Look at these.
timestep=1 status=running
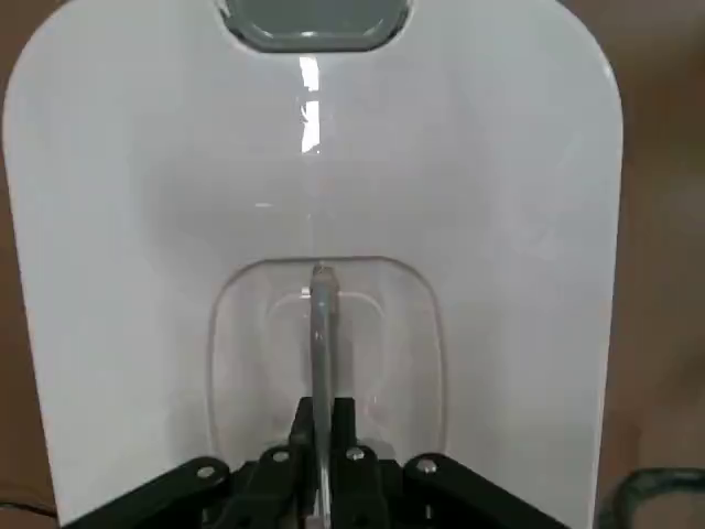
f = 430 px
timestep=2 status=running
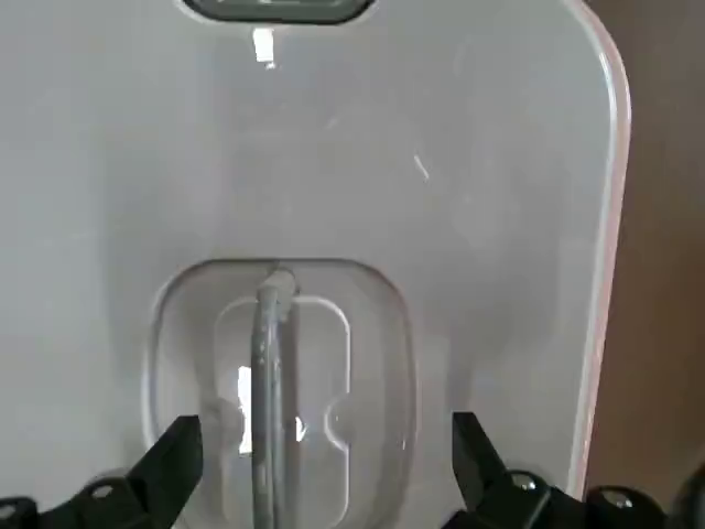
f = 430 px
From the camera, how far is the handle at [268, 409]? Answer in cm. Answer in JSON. {"answer_cm": 15.8}
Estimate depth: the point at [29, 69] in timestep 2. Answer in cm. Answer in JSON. {"answer_cm": 13.2}
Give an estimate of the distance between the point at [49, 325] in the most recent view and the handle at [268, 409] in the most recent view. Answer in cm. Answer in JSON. {"answer_cm": 8.1}
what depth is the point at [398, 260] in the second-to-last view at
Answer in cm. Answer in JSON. {"answer_cm": 16.3}
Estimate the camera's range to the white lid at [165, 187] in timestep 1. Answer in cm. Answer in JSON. {"answer_cm": 15.5}
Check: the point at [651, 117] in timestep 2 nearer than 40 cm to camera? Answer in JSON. {"answer": true}
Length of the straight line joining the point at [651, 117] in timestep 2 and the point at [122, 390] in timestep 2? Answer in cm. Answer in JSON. {"answer_cm": 22.1}
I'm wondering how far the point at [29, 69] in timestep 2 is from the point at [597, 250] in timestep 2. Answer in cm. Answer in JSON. {"answer_cm": 20.0}
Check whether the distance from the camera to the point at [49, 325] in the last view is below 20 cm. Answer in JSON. {"answer": true}
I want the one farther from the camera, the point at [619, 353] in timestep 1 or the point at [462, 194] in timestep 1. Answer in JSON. {"answer": "point at [619, 353] in timestep 1"}
